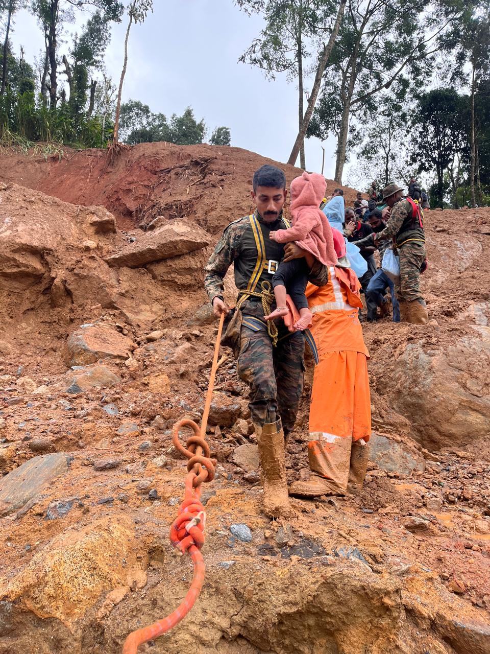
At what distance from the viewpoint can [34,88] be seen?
1778 centimetres

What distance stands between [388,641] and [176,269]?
5.30 meters

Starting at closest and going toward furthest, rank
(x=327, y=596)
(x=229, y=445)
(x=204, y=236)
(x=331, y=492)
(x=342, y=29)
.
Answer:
(x=327, y=596)
(x=331, y=492)
(x=229, y=445)
(x=204, y=236)
(x=342, y=29)

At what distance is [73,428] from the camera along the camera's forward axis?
12.0 feet

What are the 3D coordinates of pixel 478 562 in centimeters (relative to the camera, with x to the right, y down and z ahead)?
(108, 109, 221)

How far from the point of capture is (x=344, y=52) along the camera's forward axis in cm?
1836

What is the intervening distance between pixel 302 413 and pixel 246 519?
1731 millimetres

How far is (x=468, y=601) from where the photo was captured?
1.98 m

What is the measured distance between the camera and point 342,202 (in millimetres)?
4184

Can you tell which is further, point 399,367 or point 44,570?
point 399,367

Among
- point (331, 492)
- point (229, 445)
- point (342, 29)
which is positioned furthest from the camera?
point (342, 29)

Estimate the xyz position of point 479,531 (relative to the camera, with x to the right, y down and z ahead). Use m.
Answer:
(1.27, 1.11, 2.59)

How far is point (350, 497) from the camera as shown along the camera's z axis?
2.84m

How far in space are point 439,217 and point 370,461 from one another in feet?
26.5

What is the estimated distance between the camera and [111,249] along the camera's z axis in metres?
6.58

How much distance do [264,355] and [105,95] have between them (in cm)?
1761

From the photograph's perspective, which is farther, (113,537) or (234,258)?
(234,258)

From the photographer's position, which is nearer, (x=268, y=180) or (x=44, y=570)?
(x=44, y=570)

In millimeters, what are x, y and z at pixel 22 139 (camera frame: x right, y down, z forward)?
(-5685, -4784, 12188)

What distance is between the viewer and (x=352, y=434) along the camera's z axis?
2.89 metres

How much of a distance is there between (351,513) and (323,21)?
19.1 meters

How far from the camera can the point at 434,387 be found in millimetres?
4133

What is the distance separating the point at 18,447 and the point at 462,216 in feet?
31.7
